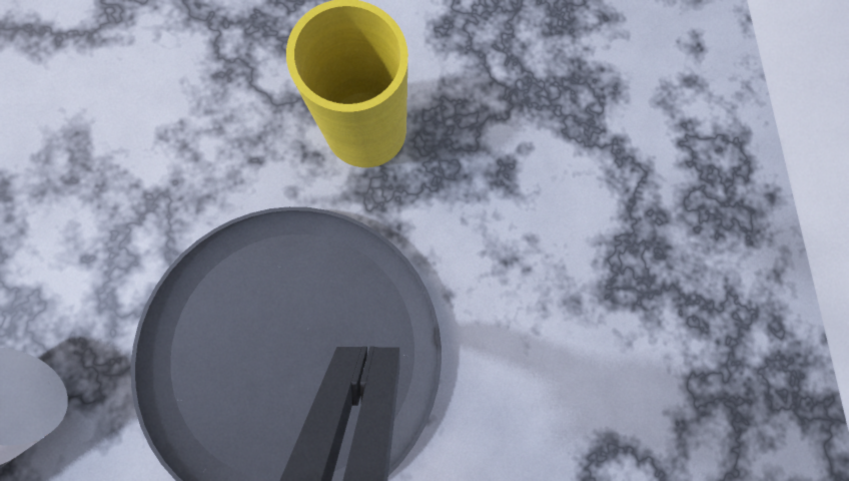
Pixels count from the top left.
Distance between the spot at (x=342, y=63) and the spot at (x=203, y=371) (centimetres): 16.4 cm
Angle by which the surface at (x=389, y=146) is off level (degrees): 90°
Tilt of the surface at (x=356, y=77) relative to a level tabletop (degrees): 90°
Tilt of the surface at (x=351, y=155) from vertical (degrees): 0°
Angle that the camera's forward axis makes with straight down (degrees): 8°
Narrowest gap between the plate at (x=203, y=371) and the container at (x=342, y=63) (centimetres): 2.9 cm
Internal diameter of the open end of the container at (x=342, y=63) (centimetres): 4.0 cm
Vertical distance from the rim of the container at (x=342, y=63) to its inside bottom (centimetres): 6.3 cm
